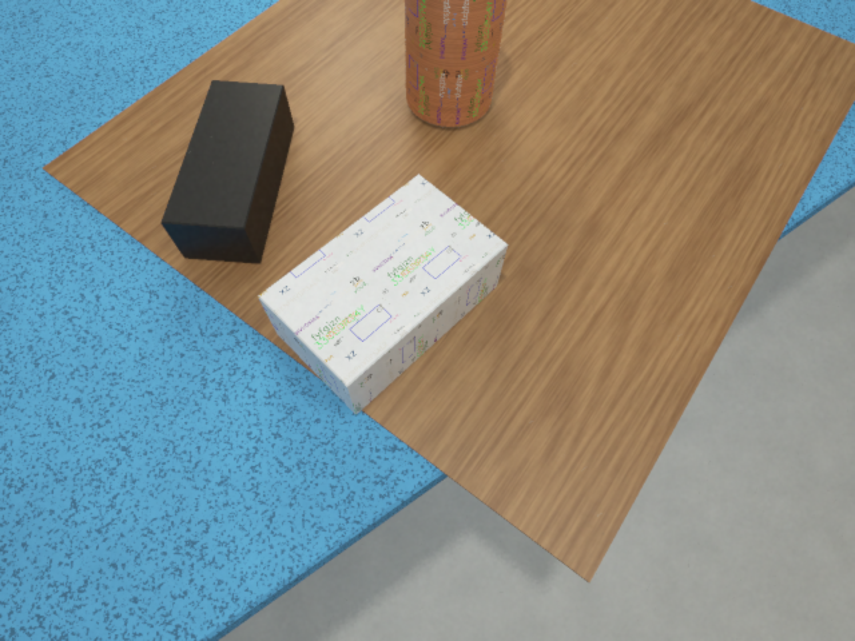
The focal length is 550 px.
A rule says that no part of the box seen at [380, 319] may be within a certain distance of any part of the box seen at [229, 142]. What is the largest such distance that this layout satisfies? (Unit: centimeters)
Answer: 4.7
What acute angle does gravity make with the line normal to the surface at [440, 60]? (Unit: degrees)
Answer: 90
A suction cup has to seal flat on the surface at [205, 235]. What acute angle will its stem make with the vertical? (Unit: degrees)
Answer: 90
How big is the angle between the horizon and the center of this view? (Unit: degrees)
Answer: 63
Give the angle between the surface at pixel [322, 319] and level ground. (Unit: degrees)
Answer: 0
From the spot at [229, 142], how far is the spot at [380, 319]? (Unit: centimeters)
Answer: 16.6
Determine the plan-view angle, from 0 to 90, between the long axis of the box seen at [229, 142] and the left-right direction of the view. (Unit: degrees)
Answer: 86
